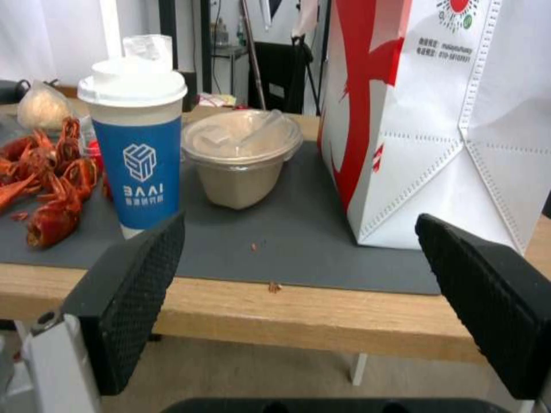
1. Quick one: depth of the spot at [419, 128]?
Looks like 0.263 meters.
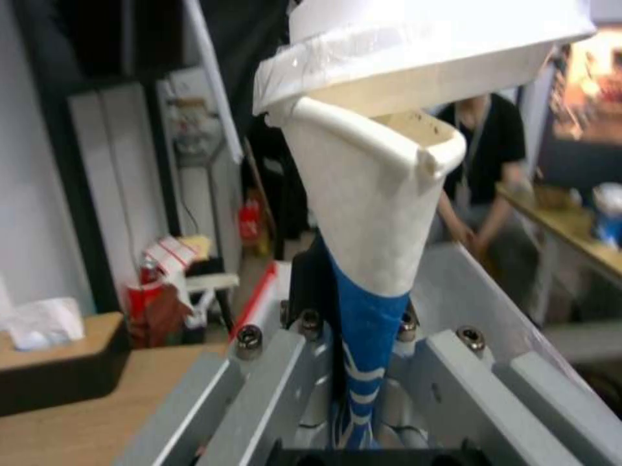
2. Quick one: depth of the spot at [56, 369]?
Looks like 0.555 meters.
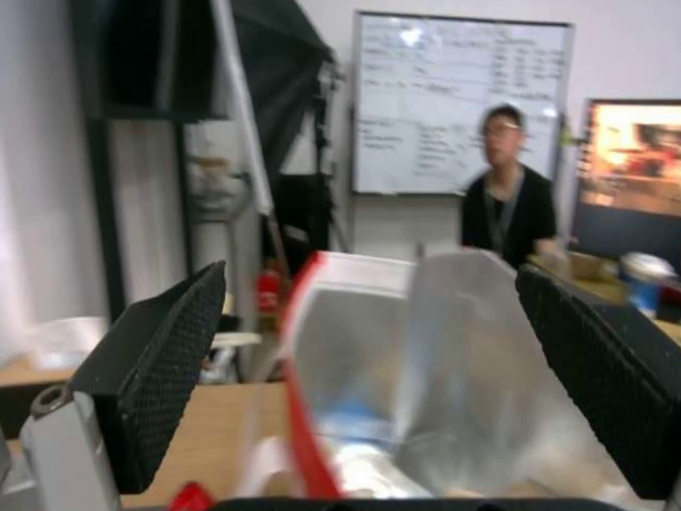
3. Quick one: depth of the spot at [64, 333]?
Looks like 0.603 meters.
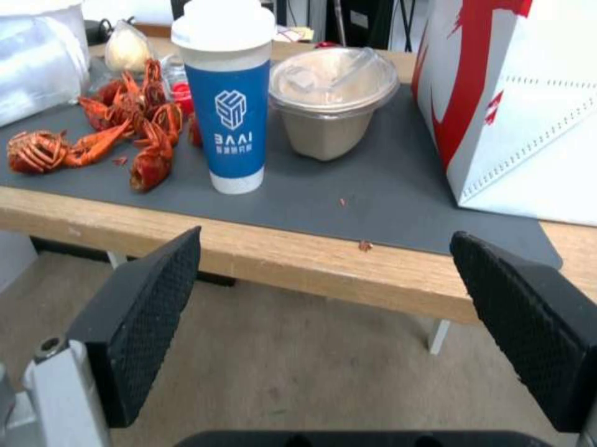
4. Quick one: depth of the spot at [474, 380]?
Looks like 1.045 meters.
